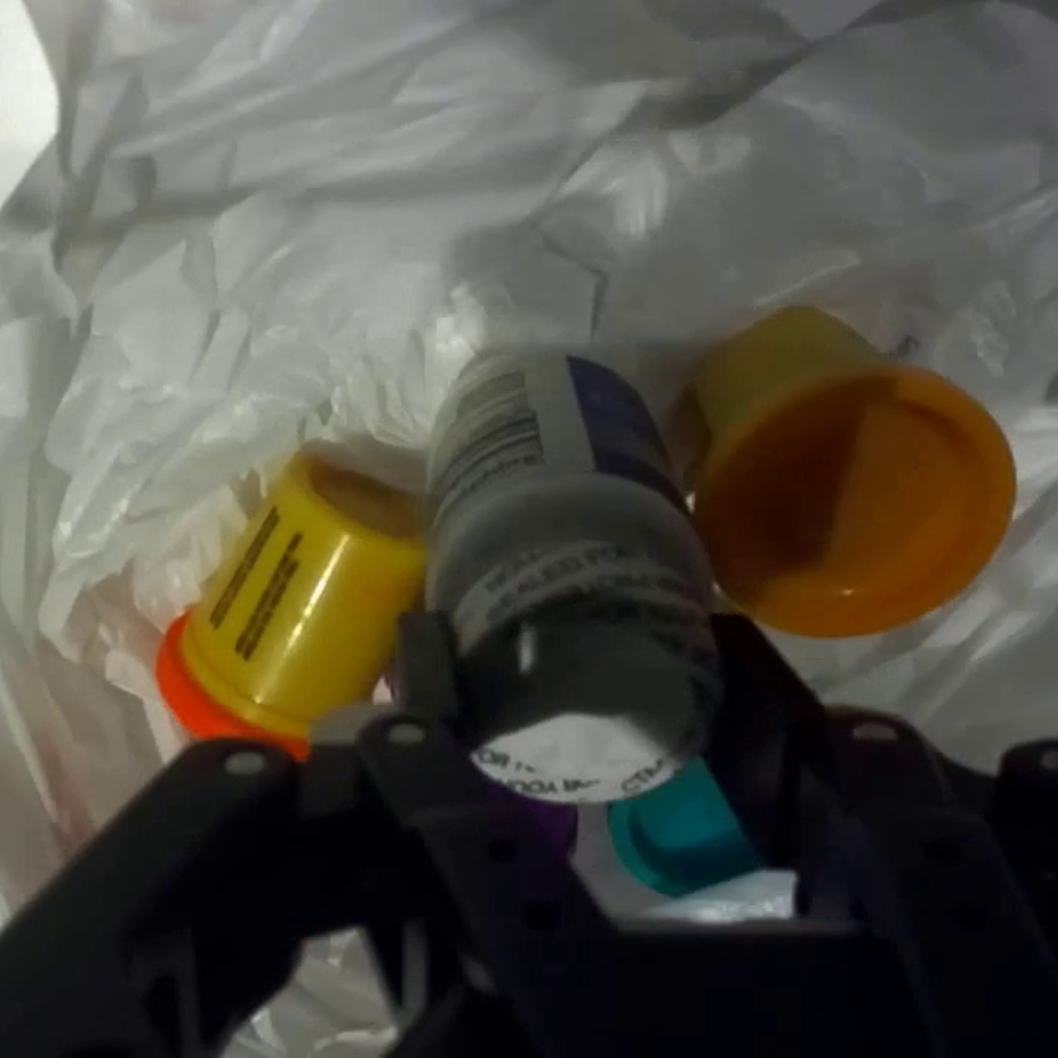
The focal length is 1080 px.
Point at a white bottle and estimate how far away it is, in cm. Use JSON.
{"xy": [570, 575], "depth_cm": 15.4}
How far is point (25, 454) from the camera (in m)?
0.215
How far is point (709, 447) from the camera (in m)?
0.200
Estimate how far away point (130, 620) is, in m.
0.245
